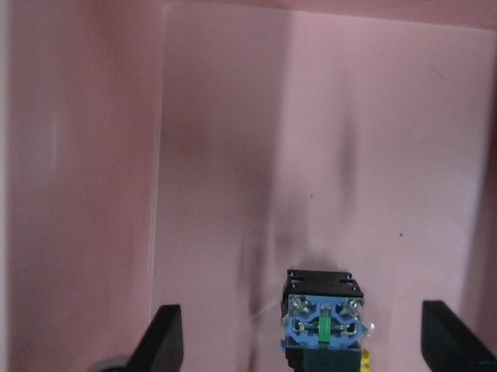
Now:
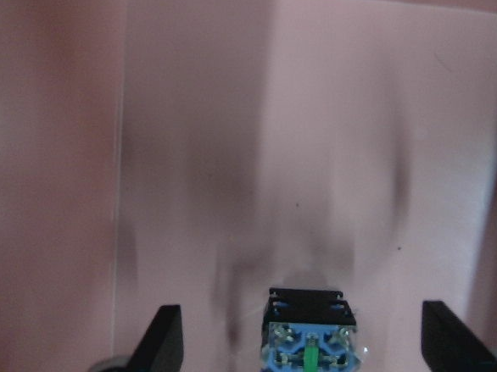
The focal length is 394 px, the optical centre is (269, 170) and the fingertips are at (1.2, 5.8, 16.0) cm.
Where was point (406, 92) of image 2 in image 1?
[405, 98]
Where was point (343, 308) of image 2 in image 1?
[352, 285]
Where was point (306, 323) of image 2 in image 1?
[320, 295]
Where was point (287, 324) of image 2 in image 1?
[304, 297]
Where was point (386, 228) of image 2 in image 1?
[389, 217]
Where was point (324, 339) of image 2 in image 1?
[336, 310]
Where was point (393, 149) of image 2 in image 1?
[394, 147]
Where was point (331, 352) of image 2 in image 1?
[342, 321]
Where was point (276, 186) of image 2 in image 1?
[293, 180]
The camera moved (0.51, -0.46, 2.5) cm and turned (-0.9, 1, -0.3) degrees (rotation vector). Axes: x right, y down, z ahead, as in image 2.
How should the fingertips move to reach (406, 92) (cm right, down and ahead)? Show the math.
Match in image 1: (405, 98)
Lens distortion: small
Without the rotation = (405, 98) rotated by (0.9, -1, 0.3) degrees = (398, 93)
Shift in x = 398 - 406 = -8 px, too small to triangulate
Depth by eye ~ 15.8 cm
Right of the camera = (x - centre x) * depth / focal length = (406 - 269) * 15.8 / 394 = 5.5 cm
Down from the camera = (y - centre y) * depth / focal length = (92 - 170) * 15.8 / 394 = -3.1 cm
Offset = (right, down, depth) - fingertips = (5.5, -3.1, 15.8) - (1.2, 5.8, 16.0) = (4.3, -8.9, -0.2) cm
Between the fingers? no
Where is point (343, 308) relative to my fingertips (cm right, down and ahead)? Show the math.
Match in image 1: (352, 285)
Lens distortion: small
Without the rotation = (352, 285) rotated by (0.9, -1, 0.3) degrees = (344, 278)
Shift in y = 278 - 308 = -30 px
Pixels from centre = 278 - 170 = 108 px
Depth = (focal length * move down - pixels from centre * move ahead) / shift = (394 * (-0.46) - 108 * 2.5) / (-30) = (-181.24 - 270) / (-30) = -451.24 / (-30) = 15.0 cm
Right of the camera = (x - centre x) * depth / focal length = (343 - 269) * 15.0 / 394 = 2.8 cm
Down from the camera = (y - centre y) * depth / focal length = (308 - 170) * 15.0 / 394 = 5.3 cm
Offset = (right, down, depth) - fingertips = (2.8, 5.3, 15.0) - (1.2, 5.8, 16.0) = (1.6, -0.5, -1.0) cm
Between the fingers? yes
